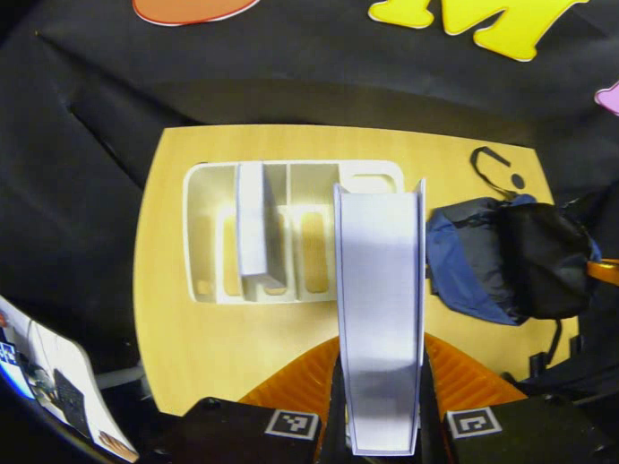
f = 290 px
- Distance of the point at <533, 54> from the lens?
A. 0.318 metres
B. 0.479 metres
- A. 0.318 metres
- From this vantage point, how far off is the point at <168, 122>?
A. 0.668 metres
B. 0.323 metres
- A. 0.668 metres
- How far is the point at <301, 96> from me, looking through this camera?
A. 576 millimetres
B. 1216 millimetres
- A. 576 millimetres
